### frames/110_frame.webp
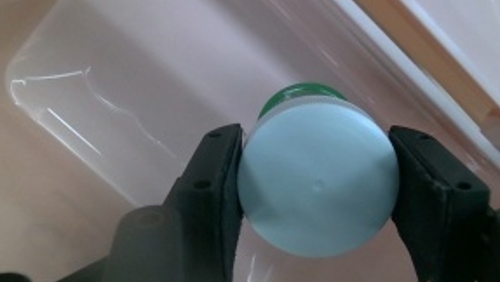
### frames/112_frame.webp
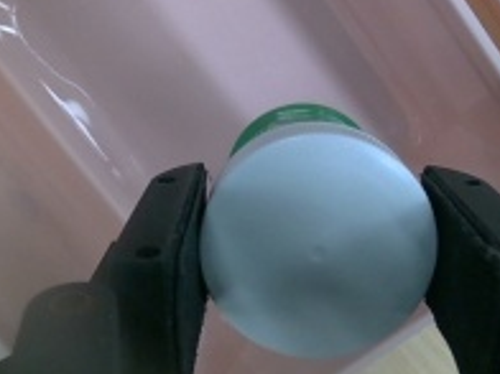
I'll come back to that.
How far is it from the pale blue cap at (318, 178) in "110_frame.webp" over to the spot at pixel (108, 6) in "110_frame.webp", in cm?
18.0

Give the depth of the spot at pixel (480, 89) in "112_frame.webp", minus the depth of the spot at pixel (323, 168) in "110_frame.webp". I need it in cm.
7.3

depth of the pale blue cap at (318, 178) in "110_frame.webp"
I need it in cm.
8.8

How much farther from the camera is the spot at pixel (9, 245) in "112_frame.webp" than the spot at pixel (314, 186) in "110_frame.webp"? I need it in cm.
10.5

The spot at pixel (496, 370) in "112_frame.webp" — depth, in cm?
7.5

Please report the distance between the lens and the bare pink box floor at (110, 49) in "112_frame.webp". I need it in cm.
26.4

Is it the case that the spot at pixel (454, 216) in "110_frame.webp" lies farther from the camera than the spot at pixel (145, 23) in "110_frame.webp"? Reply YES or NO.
NO

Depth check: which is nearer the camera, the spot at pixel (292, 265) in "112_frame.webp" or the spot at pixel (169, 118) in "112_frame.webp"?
spot at pixel (292, 265) in "112_frame.webp"

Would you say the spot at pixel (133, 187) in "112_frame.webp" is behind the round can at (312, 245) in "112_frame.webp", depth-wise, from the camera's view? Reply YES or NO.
YES

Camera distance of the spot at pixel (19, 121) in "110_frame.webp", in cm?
22.9

